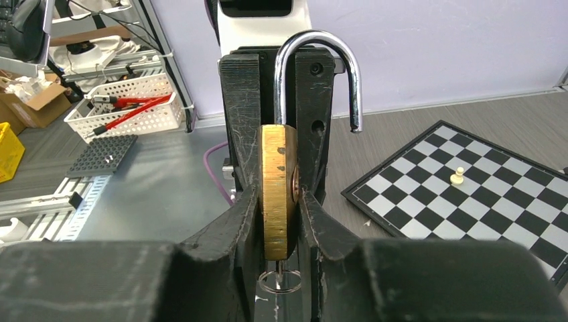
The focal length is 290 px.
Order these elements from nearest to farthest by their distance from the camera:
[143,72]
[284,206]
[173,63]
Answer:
[284,206] → [173,63] → [143,72]

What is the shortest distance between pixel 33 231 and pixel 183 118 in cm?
41.2

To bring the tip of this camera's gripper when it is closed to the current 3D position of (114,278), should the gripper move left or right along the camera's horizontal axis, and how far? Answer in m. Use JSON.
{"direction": "left", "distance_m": 0.016}

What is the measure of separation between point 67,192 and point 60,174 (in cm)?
173.6

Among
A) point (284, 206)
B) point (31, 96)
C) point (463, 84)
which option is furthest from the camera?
point (31, 96)

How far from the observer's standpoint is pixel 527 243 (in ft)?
1.40

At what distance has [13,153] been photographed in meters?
2.15

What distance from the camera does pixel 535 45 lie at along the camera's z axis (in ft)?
2.31

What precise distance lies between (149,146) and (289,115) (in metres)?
0.68

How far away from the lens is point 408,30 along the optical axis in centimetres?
67.4

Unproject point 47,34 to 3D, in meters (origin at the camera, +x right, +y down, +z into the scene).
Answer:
(-0.372, -0.198, 0.447)

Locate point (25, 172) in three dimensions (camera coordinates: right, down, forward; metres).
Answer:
(-1.912, 0.075, 2.107)

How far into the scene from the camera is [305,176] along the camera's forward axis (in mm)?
162

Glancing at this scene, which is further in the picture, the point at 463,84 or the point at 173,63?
the point at 463,84

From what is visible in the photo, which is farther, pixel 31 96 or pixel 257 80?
pixel 31 96

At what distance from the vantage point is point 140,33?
64.7 cm

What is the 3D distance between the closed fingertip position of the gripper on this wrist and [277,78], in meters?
0.06

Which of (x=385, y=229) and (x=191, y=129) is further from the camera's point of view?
(x=191, y=129)

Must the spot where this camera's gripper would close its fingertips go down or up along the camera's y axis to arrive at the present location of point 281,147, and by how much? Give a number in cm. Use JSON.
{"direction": "up", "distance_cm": 2.2}

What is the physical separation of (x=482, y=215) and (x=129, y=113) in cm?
75.2

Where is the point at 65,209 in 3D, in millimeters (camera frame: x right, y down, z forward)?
(-477, 103, 620)

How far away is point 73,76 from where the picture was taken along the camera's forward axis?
114.3cm

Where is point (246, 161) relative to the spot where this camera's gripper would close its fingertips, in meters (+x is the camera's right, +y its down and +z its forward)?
(-0.018, -0.017, 0.009)

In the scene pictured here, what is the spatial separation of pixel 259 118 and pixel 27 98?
317.4 cm

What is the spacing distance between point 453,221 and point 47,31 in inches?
27.87

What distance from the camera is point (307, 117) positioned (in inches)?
6.45

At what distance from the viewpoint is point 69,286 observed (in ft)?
0.10
